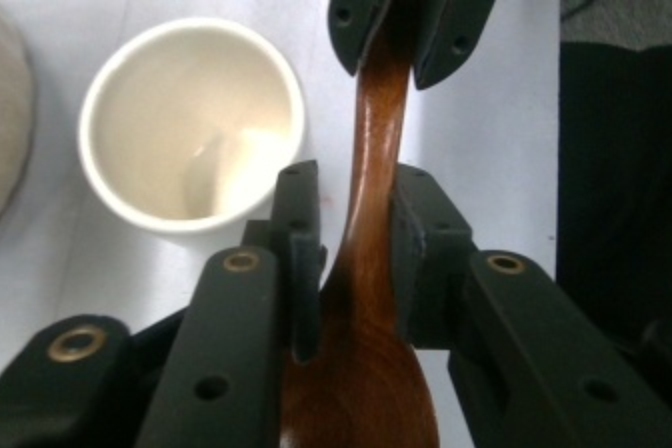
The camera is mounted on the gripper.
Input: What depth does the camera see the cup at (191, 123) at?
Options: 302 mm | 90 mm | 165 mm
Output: 165 mm
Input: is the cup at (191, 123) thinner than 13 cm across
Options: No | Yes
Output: Yes
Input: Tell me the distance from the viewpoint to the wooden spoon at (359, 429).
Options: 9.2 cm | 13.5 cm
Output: 9.2 cm
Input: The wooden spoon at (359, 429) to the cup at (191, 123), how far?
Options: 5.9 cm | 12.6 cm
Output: 12.6 cm
